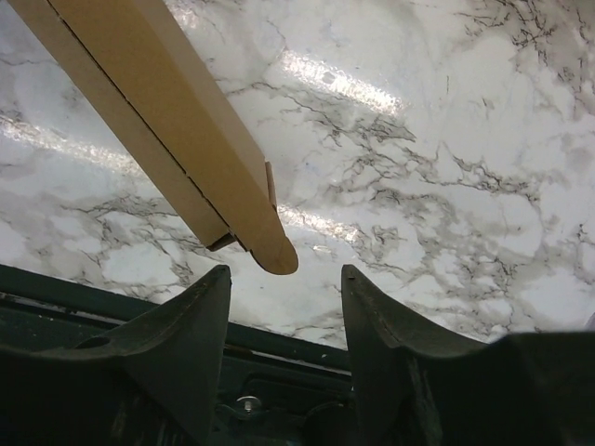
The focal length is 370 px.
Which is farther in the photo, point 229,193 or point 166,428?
point 229,193

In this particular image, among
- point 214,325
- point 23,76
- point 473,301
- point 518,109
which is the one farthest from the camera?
point 473,301

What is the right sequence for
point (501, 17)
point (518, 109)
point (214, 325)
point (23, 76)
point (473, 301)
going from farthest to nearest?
point (473, 301) → point (518, 109) → point (501, 17) → point (23, 76) → point (214, 325)

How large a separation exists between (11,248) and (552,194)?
463 millimetres

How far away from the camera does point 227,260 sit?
30.7cm

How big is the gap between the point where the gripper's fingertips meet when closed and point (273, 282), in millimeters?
176

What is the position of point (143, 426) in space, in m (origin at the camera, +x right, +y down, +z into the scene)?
(-0.029, 0.038, 0.068)

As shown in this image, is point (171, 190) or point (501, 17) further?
point (501, 17)

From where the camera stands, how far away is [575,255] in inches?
14.54

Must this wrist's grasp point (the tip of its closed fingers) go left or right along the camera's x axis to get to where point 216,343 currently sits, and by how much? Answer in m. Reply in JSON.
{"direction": "left", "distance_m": 0.021}

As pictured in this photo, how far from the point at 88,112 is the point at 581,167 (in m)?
0.416

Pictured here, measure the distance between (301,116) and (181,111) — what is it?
17.1cm

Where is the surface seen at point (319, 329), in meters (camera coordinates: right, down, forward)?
(0.018, 0.099, 0.348)

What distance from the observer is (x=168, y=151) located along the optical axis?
11.9cm

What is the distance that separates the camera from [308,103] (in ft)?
0.896

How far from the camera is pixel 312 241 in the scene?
12.35 inches

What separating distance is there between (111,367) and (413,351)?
0.048 metres

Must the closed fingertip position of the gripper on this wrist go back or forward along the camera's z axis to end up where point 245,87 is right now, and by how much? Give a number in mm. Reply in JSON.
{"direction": "forward", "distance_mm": 113}

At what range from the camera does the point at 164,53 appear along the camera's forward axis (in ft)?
0.364

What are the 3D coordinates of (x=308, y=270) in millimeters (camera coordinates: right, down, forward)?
(7, 41, 323)

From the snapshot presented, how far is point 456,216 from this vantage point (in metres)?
0.329

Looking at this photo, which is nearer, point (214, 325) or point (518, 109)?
point (214, 325)

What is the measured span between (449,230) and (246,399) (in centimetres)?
25.1

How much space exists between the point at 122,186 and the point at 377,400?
25.3 cm

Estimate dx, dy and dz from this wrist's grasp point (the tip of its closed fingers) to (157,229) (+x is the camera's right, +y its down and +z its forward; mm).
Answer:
(-106, -16, 139)

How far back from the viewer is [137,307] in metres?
0.310

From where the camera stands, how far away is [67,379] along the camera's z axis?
4.6 cm
